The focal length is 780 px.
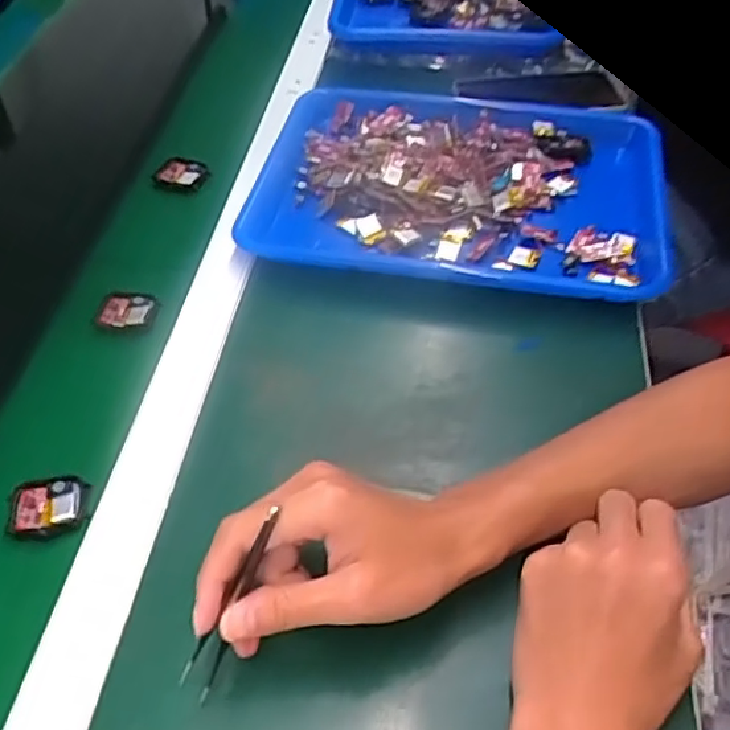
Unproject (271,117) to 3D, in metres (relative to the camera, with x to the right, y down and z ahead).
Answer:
(-0.094, -0.249, 0.781)

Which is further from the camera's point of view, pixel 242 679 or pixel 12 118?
pixel 12 118

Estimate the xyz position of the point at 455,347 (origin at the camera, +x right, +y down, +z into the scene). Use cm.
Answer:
(6.5, -1.3, 55.5)

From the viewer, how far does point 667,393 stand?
0.465 meters

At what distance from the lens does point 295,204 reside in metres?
0.649

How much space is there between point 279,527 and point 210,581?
0.041 metres

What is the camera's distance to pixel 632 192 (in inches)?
25.51

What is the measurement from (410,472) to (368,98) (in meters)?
0.407

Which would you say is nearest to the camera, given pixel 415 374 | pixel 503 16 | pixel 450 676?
pixel 450 676

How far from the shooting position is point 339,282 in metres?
0.592

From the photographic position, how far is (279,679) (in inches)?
16.08

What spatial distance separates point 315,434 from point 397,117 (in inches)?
12.86

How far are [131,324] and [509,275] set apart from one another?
0.921ft

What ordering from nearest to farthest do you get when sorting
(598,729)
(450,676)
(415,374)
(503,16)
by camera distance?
(598,729) → (450,676) → (415,374) → (503,16)

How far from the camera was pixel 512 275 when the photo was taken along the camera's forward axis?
568 mm

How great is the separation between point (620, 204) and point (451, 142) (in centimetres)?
15.1

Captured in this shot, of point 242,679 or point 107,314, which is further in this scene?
point 107,314

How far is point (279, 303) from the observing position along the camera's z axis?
573 millimetres

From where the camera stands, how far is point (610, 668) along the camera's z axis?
35.1 centimetres

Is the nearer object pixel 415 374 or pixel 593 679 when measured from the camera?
pixel 593 679

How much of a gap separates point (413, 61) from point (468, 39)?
61 mm

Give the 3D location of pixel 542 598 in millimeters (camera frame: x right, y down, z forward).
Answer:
(84, 110, 367)

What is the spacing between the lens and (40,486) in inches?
18.85
